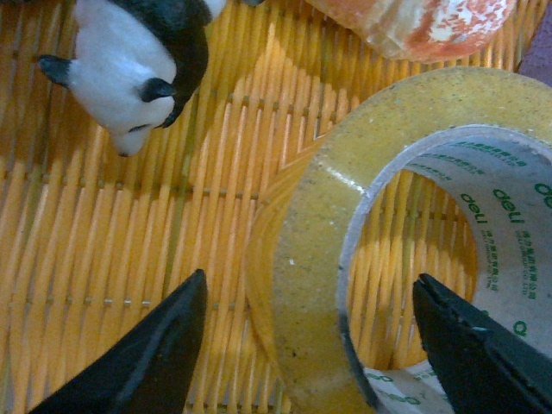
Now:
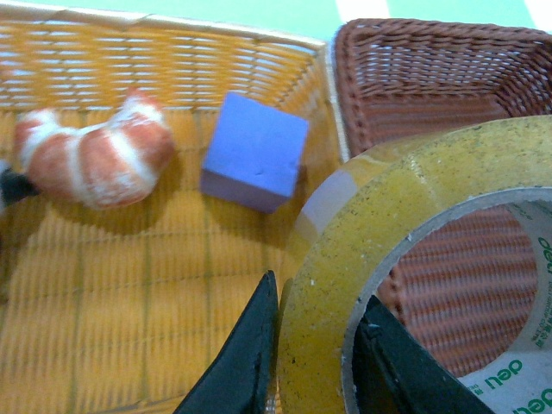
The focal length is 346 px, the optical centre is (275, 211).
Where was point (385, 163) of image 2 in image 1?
moved
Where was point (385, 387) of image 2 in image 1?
on the gripper
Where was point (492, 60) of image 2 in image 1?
out of view
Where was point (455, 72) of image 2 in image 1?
out of view
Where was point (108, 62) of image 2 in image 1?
out of view
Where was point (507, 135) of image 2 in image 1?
moved
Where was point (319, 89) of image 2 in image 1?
out of view
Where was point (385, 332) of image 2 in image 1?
on the gripper
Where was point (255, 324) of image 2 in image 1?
on the gripper
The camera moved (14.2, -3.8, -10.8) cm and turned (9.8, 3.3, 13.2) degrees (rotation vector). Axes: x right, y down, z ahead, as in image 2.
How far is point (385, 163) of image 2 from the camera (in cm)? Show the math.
In image 1: it moved, so can't triangulate
Depth by eye ~ 7.6 cm
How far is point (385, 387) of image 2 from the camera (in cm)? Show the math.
In image 1: it moves with the camera, so can't triangulate
Depth by eye ~ 6.8 cm
